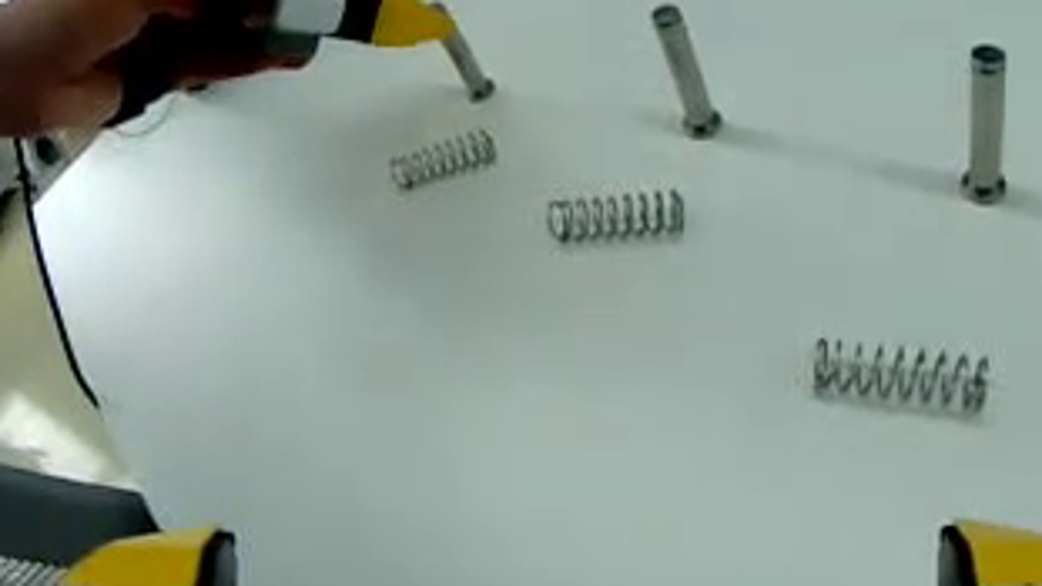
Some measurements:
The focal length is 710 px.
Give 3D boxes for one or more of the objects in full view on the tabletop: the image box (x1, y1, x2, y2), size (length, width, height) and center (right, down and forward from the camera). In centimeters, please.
- metal pin: [962, 44, 1005, 204], [1.3, 1.2, 5.5], [14.7, -4.8, 18.3] cm

